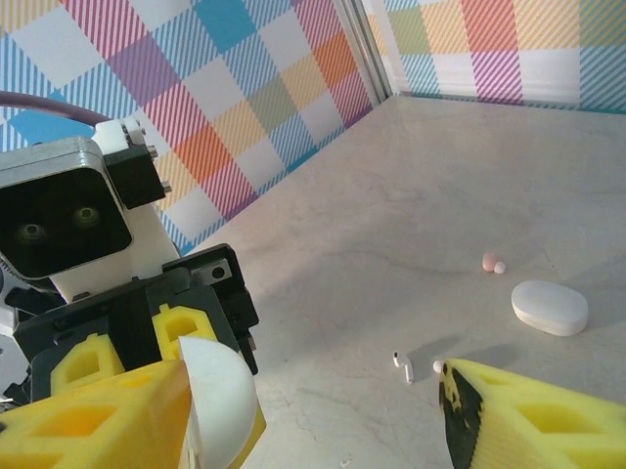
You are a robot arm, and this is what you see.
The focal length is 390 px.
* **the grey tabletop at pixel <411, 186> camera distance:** 0.584m
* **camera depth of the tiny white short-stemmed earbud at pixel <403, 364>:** 0.375m
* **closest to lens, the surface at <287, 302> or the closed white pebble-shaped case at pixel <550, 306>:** the closed white pebble-shaped case at pixel <550, 306>
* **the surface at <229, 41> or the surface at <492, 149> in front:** the surface at <492, 149>
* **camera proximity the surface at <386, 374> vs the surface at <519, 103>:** the surface at <386, 374>
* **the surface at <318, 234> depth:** 0.598m
